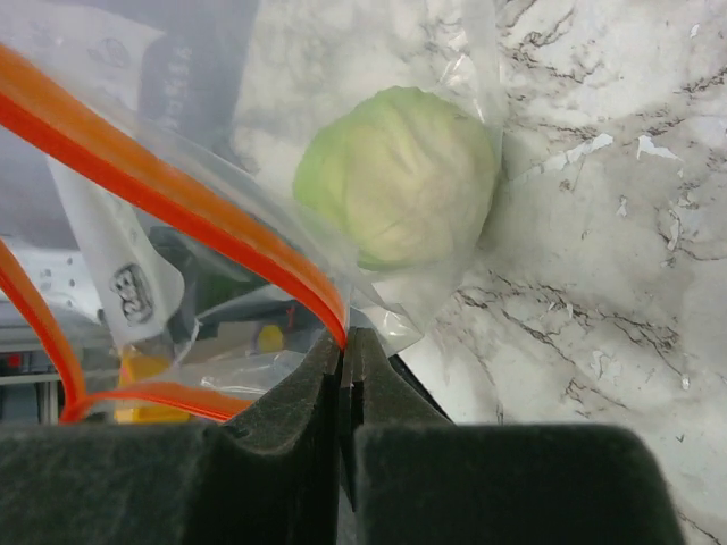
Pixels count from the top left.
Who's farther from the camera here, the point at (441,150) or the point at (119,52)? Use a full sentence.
In terms of distance to the camera, between the point at (441,150) and the point at (119,52) the larger belongs to the point at (119,52).

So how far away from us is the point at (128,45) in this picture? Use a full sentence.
In camera coordinates, the point at (128,45) has a depth of 53.7 cm.

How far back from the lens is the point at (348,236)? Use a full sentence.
The point at (348,236) sits 23.8 cm from the camera.

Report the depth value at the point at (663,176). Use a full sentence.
The depth of the point at (663,176) is 19.2 cm.

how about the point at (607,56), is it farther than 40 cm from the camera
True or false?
false

